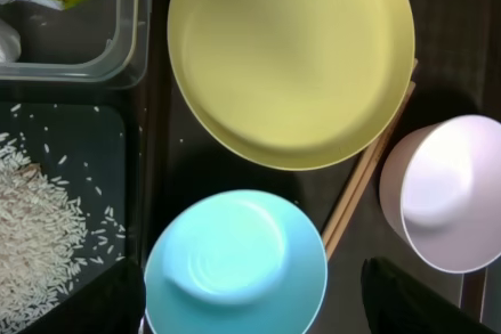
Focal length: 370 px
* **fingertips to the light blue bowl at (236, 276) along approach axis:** 14 cm.
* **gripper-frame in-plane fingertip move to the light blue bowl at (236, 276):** Left: 1 cm, down: 14 cm.
